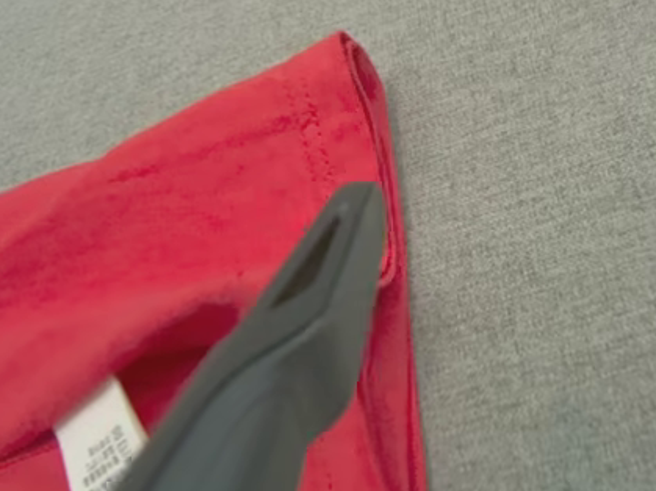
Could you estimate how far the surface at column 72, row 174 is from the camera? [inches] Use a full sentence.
The surface at column 72, row 174 lies at roughly 9.2 inches from the camera.
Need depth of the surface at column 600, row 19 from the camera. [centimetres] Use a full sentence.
The estimated depth of the surface at column 600, row 19 from the camera is 18.5 centimetres.
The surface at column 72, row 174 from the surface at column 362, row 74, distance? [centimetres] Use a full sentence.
The straight-line distance between the surface at column 72, row 174 and the surface at column 362, row 74 is 8.8 centimetres.
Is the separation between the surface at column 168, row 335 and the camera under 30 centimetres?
Yes.
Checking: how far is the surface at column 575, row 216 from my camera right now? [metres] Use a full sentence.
The depth of the surface at column 575, row 216 is 0.162 metres.
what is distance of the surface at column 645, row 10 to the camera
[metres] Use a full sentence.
The surface at column 645, row 10 sits 0.179 metres from the camera.
